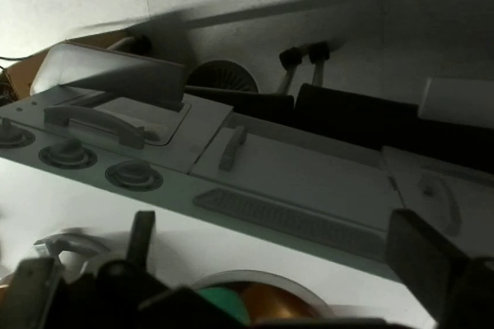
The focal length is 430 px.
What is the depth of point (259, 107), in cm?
77.8
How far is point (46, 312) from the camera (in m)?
0.10
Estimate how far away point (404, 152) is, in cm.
68.6
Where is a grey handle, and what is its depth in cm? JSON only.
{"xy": [60, 115], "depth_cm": 52.0}
